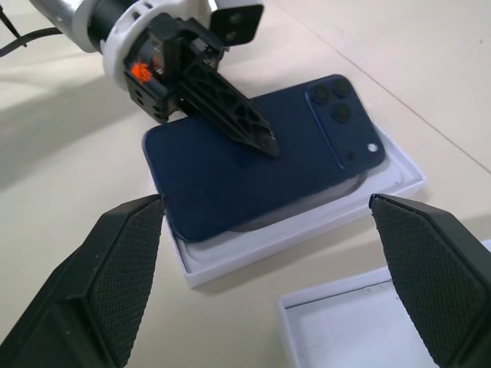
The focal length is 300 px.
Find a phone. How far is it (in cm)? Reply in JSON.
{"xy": [334, 128], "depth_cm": 20.4}
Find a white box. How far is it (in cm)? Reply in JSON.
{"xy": [350, 322], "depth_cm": 16.7}
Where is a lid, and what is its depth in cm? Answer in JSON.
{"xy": [439, 264], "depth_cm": 6.8}
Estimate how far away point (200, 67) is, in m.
0.17
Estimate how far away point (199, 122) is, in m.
0.19
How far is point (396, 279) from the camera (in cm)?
8.6
